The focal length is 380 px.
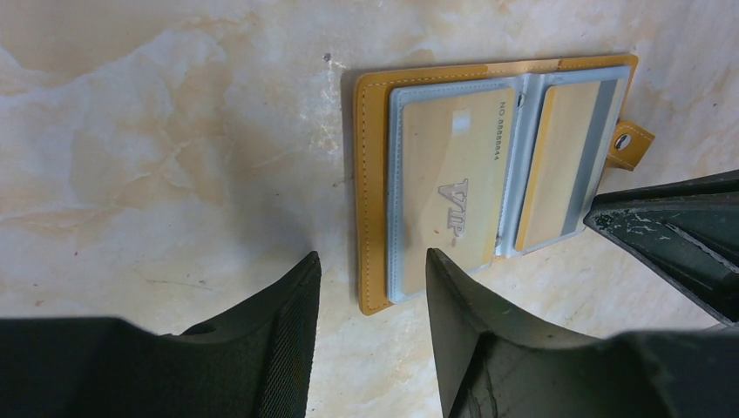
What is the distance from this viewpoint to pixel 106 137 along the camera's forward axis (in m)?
0.10

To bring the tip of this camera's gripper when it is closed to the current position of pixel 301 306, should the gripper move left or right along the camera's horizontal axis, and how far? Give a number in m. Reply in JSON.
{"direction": "left", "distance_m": 0.021}

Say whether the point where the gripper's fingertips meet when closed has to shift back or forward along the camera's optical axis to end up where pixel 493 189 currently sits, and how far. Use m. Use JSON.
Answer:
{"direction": "forward", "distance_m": 0.021}

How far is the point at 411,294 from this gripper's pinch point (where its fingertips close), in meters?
0.04

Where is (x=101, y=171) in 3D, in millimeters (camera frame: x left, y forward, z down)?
(78, 106, -11)

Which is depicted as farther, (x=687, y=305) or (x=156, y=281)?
(x=687, y=305)

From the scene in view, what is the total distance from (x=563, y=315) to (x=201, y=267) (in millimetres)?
259

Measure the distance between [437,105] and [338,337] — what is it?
0.11m

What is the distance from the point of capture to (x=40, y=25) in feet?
0.29

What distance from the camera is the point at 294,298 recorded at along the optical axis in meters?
0.10

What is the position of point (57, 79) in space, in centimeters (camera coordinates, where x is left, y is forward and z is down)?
(8.0, 9.3, -3.2)

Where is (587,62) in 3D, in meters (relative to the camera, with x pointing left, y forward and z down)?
(-0.099, 0.175, -0.069)

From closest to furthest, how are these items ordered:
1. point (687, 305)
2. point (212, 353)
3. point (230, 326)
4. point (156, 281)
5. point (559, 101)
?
1. point (212, 353)
2. point (230, 326)
3. point (156, 281)
4. point (559, 101)
5. point (687, 305)

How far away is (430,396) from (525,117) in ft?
0.59

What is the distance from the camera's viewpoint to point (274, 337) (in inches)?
3.07

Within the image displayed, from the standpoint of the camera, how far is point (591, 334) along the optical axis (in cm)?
32.2

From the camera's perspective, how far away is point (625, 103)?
0.687 feet

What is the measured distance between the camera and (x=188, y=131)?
112mm

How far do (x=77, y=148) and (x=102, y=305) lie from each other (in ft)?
0.17

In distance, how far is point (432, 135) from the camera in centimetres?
14.3

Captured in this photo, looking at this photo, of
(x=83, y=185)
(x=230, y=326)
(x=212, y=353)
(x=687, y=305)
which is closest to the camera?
(x=212, y=353)

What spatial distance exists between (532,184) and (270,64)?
0.433 ft

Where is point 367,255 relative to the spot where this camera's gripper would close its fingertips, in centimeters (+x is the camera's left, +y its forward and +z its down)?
(0.3, 0.6, 0.0)

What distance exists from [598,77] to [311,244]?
151mm

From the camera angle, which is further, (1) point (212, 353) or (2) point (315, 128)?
(2) point (315, 128)

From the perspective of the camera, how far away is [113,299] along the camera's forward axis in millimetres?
121

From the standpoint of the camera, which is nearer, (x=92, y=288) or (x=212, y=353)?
(x=212, y=353)
